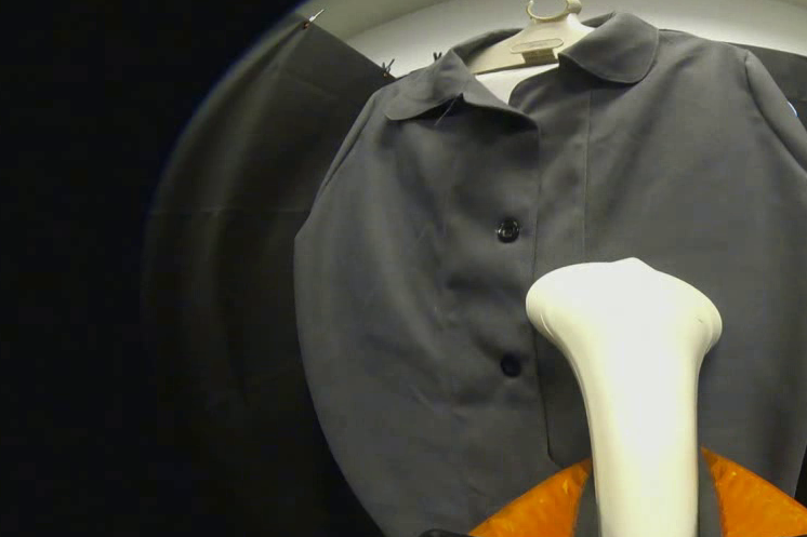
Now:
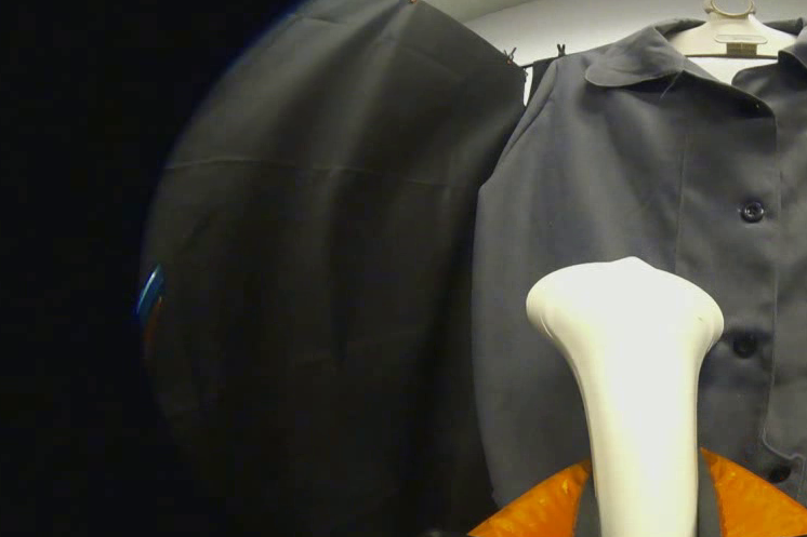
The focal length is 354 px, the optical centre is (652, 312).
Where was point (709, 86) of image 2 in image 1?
[479, 107]
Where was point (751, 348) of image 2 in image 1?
[516, 368]
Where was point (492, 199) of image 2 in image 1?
[307, 243]
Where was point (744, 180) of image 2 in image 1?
[503, 200]
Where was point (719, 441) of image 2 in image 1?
[514, 455]
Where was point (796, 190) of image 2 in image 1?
[554, 202]
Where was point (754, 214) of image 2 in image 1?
[510, 233]
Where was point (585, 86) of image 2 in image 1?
[385, 121]
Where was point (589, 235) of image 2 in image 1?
[376, 271]
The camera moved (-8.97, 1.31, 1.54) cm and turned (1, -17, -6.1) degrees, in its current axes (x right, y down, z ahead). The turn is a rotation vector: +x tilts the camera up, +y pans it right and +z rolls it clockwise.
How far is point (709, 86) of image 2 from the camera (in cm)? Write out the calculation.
Match in image 1: (479, 107)
Lens distortion: too large to triangulate
Depth ≈ 21.6 cm
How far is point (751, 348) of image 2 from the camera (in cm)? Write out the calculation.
Match in image 1: (516, 368)
Lens distortion: too large to triangulate
Depth ≈ 22.4 cm
